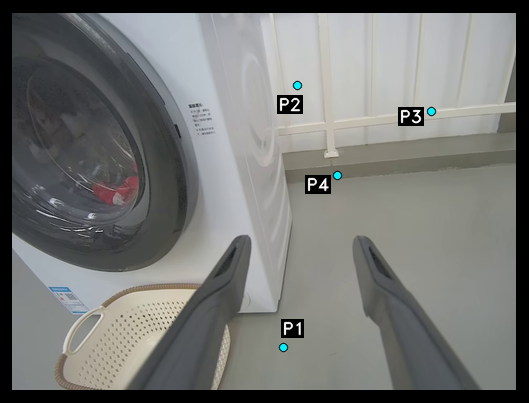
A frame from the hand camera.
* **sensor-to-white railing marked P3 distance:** 114 centimetres
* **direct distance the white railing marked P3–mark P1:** 120 centimetres
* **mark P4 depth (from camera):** 123 centimetres
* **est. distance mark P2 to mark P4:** 46 centimetres
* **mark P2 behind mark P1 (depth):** 72 centimetres
